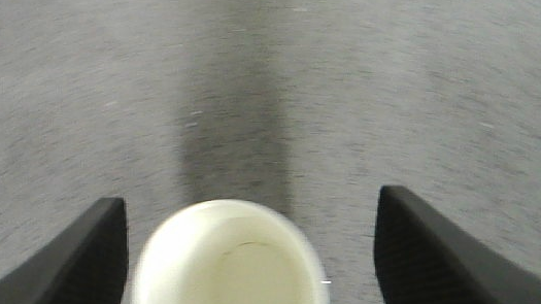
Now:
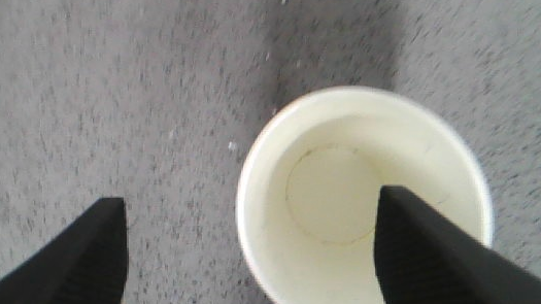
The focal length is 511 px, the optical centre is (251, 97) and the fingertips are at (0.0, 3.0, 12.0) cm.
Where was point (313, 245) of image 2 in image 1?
out of view
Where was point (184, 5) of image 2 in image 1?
[111, 143]
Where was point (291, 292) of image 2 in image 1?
out of view
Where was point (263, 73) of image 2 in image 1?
[182, 190]
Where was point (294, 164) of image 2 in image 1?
[216, 264]
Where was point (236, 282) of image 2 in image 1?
out of view
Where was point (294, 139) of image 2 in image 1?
[192, 244]
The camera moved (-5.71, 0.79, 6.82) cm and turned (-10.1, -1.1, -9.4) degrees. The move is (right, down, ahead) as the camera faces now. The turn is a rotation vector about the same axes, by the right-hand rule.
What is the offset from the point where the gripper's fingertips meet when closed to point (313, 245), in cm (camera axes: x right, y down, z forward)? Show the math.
In image 1: out of view, so can't triangulate
Depth by eye: about 28.7 cm
Right of the camera = (x - centre x) * depth / focal length = (313 - 251) * 28.7 / 511 = 3.5 cm
Down from the camera = (y - centre y) * depth / focal length = (245 - 97) * 28.7 / 511 = 8.3 cm
Offset = (right, down, depth) - fingertips = (3.5, 8.3, 28.7) - (0.0, 3.0, 12.0) = (3.5, 5.3, 16.7) cm
Is that point where the fingertips would close? no
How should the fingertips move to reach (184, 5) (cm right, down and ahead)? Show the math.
In image 1: (111, 143)
Lens distortion: small
Corrected for the turn = (111, 143) rotated by (10.1, 1.1, 9.4) degrees = (123, 30)
Parallax in x = 123 - 184 = -61 px
Pixels from centre = 123 - 251 = -128 px
Depth = (focal length * move right - pixels from centre * move ahead) / parallax = (511 * (-5.71) - (-128) * 6.82) / (-61) = (-2917.81 - (-872.96)) / (-61) = -2044.85 / (-61) = 33.5 cm
Right of the camera = (x - centre x) * depth / focal length = (184 - 251) * 33.5 / 511 = -4.4 cm
Down from the camera = (y - centre y) * depth / focal length = (5 - 97) * 33.5 / 511 = -6.0 cm
Offset = (right, down, depth) - fingertips = (-4.4, -6.0, 33.5) - (0.0, 3.0, 12.0) = (-4.4, -9.0, 21.5) cm
Is that point where the fingertips would close? no
